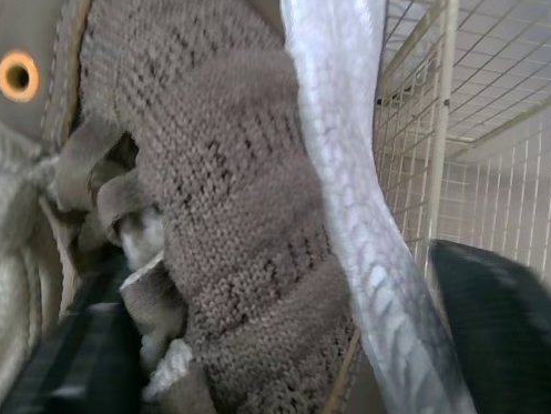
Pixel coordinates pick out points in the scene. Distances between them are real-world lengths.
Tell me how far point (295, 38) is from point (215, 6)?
0.056 ft

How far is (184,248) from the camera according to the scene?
0.220ft

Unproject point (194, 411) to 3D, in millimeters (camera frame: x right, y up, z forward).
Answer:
(-13, -32, 67)

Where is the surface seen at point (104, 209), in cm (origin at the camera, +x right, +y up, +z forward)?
(-3.0, 0.0, 7.5)

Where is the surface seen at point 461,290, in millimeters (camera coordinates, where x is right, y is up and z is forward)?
(38, -17, 88)

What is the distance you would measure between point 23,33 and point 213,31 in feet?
0.128

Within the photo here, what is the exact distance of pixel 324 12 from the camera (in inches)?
3.60

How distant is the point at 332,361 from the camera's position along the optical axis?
0.244 feet

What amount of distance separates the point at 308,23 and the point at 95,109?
46mm

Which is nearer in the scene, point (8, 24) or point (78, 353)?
point (78, 353)

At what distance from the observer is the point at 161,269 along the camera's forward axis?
0.069 meters

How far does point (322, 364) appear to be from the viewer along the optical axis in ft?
0.238

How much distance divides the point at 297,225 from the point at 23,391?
4.7 cm

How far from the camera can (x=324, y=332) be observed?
0.243 ft

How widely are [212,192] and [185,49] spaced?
0.083 feet

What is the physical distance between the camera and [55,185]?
0.086 metres

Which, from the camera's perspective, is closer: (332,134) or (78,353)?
(78,353)

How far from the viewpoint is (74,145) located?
0.082m

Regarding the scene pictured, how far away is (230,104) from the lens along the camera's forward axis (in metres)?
0.070
